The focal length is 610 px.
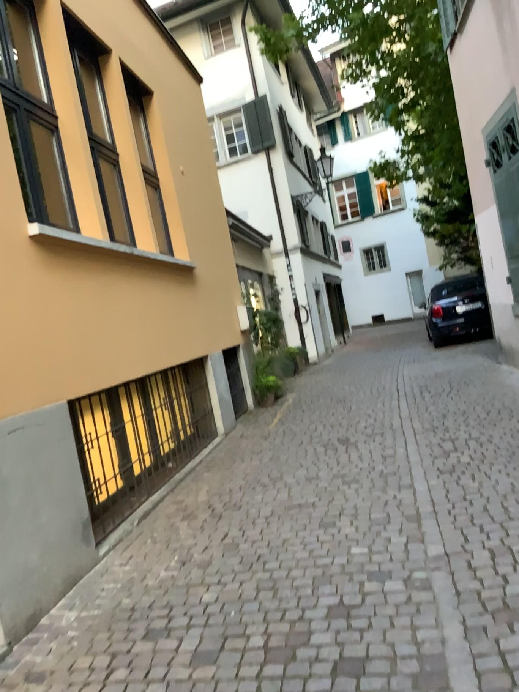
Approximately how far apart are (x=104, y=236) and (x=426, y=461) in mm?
2955

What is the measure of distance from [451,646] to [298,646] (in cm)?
58

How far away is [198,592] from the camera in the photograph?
2.98 metres

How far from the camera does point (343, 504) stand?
389 cm

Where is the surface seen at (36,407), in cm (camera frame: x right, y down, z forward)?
(-122, 34, 335)

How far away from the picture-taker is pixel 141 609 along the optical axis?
292cm

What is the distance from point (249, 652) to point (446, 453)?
264cm

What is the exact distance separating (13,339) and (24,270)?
0.46 metres

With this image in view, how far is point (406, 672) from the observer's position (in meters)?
2.13

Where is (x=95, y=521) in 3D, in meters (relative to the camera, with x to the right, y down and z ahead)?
(-1.03, 1.10, 3.86)

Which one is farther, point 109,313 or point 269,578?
point 109,313

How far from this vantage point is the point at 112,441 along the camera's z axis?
4.51m

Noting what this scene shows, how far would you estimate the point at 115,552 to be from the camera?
12.2 ft

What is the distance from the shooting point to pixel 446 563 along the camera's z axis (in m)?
2.85

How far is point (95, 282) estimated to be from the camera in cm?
444

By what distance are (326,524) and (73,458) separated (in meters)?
1.56

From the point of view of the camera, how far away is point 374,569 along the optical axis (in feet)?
9.57

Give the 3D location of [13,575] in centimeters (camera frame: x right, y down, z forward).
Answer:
(-117, 109, 292)

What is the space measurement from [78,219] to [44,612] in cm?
267
